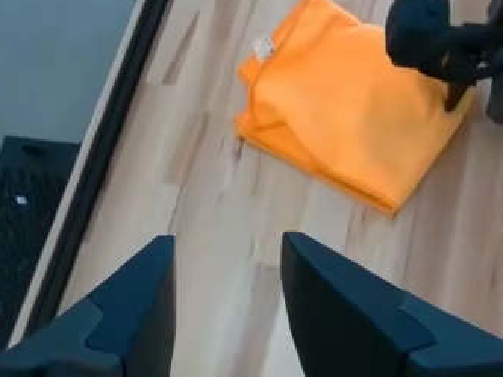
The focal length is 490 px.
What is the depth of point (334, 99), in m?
0.49
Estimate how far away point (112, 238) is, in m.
0.54
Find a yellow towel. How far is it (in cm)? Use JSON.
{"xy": [346, 114], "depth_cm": 47.9}
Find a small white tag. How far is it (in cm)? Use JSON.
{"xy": [264, 49], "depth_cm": 53.4}
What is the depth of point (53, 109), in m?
1.71
